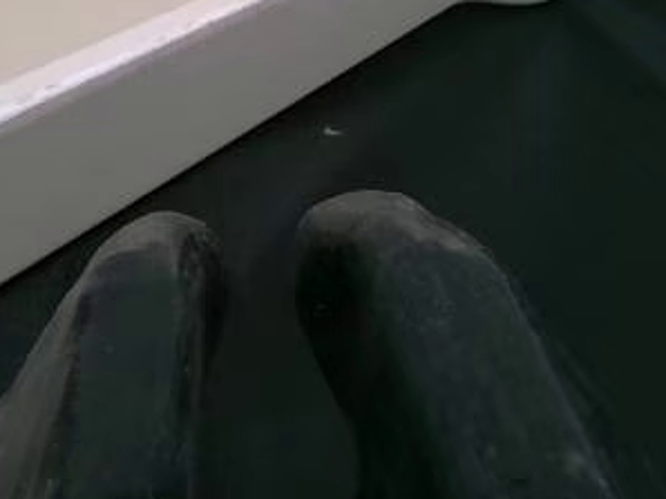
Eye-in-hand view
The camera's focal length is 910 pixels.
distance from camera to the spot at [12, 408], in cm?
Its depth is about 6.5 cm.
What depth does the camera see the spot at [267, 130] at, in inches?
Maybe 7.5 in.
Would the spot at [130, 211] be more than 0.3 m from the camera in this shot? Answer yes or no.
no
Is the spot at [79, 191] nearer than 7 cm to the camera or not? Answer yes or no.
no
